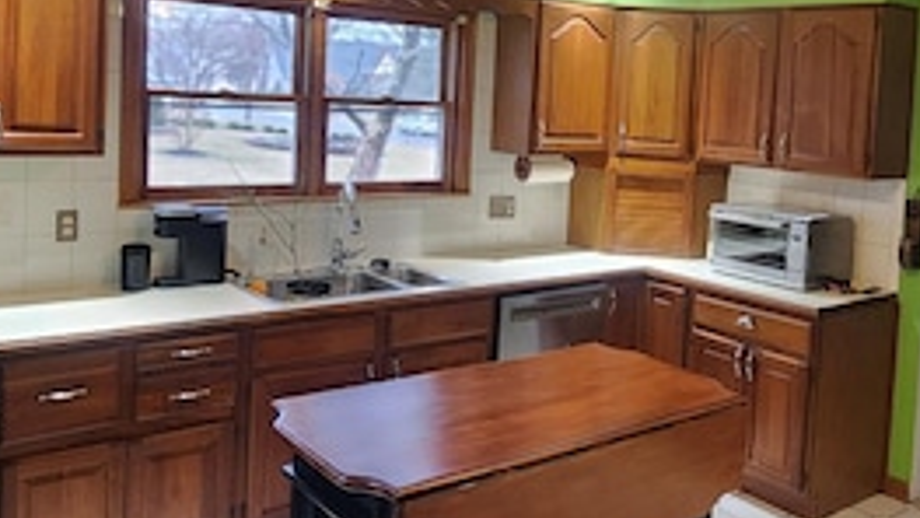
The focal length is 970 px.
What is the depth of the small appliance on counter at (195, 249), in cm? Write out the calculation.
Endpoints: (190, 204), (190, 285)
Real size ≈ 30.7 cm
Size in the image = 285 - 204 = 81 px
Distance = focal length × real size / size in the image = 970 × 30.7 / 81 = 367.6 cm
